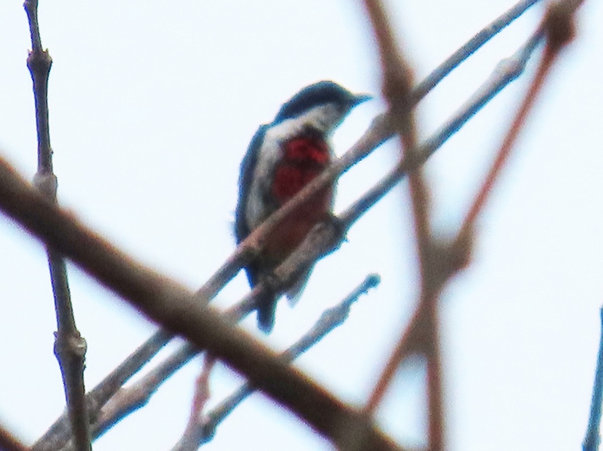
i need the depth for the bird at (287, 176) about 41.9 cm
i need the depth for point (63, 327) about 23.3 cm
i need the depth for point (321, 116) about 44.0 cm
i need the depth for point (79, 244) about 18.1 cm
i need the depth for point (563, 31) about 19.2 cm
